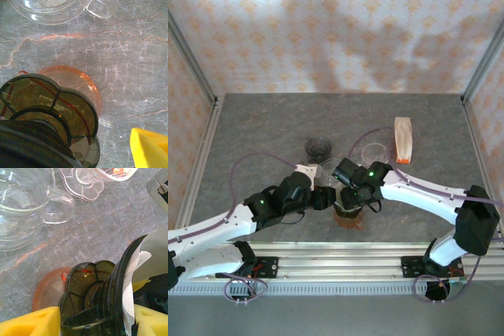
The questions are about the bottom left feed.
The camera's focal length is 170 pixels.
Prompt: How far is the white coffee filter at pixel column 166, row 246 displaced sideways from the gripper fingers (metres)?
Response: right by 0.055

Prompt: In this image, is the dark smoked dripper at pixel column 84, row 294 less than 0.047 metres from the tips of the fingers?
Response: No

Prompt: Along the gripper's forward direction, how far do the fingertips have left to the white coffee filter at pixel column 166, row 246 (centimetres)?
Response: 4.8

